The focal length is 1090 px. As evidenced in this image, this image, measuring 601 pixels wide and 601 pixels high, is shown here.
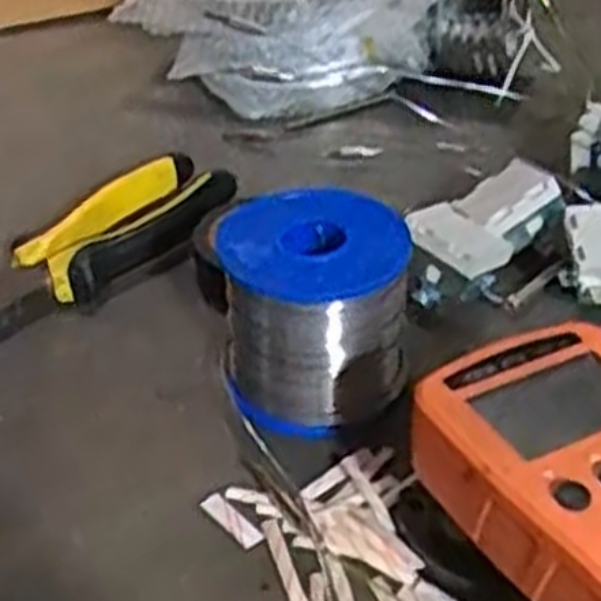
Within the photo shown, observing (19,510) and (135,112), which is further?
(135,112)

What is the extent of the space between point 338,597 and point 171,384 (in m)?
0.112

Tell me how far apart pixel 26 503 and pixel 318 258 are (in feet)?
0.416

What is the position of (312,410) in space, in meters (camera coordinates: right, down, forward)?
(0.004, 0.039, 0.386)

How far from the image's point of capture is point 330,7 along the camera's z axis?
1.846 ft

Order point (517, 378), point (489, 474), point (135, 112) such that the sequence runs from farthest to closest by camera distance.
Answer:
1. point (135, 112)
2. point (517, 378)
3. point (489, 474)

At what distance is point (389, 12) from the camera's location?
0.577m

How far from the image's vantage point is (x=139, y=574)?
1.113 feet

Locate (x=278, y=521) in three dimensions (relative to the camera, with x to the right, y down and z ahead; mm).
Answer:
(-7, 71, 357)

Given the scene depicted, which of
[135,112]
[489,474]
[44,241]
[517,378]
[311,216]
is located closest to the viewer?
[489,474]

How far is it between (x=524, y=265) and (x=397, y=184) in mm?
106

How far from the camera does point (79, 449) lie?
0.375 m

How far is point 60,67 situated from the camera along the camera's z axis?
0.633 meters

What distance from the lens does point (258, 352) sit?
15.67 inches

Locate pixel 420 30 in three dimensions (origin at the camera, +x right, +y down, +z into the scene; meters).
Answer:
(0.063, -0.143, 0.579)

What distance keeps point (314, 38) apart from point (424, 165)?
0.305 ft

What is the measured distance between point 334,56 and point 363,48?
0.016 metres

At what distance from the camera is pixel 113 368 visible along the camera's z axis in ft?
1.351

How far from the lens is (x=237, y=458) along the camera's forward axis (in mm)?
375

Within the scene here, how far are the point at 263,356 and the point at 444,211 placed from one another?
0.108 m

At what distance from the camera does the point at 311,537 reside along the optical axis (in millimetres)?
352

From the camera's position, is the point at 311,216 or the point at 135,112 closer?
the point at 311,216

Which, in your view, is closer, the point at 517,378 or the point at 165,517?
the point at 517,378
